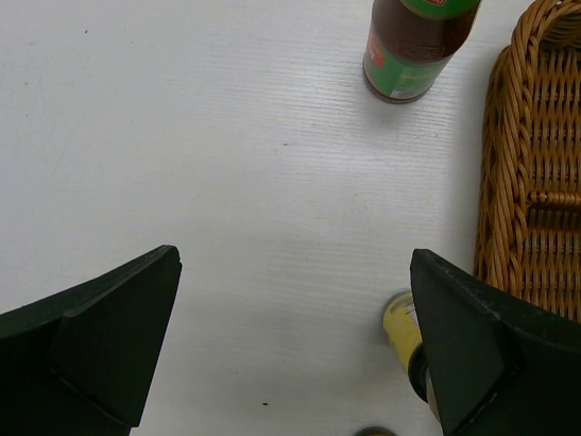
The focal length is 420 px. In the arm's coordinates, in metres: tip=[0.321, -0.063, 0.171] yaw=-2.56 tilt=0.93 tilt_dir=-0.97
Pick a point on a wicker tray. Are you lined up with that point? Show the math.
Wicker tray: pixel (566, 240)
Spot straight below the gripper: (309, 241)
Offset right in the picture ≈ 0.181 m
Offset up in the picture ≈ 0.001 m
Picture right, in the arm's axes = (cos(yaw), sin(yaw)) = (cos(-2.56), sin(-2.56)) = (-0.836, -0.549)
Picture up, in the arm's axes = (-sin(yaw), cos(yaw)) = (0.549, -0.836)
Move = offset right * picture right + offset up * picture up = 0.181 * (-0.836, -0.549) + 0.001 * (0.549, -0.836) = (-0.151, -0.100) m
Goal = tip + move = (0.321, -0.063) + (-0.151, -0.100) = (0.170, -0.163) m
Distance to move = sqrt((-0.151)^2 + (-0.100)^2) = 0.181 m
Lined up (within 0.02 m)? 0.181 >= 0.02, so no
